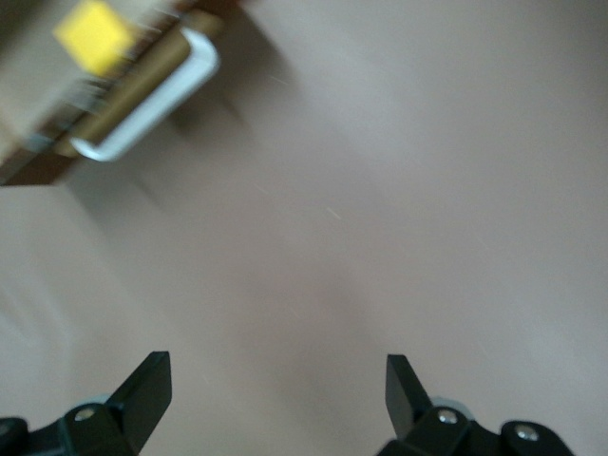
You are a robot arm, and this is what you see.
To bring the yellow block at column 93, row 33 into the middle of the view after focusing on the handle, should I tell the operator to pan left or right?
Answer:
left
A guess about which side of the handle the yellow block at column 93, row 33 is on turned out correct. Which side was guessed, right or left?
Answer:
left
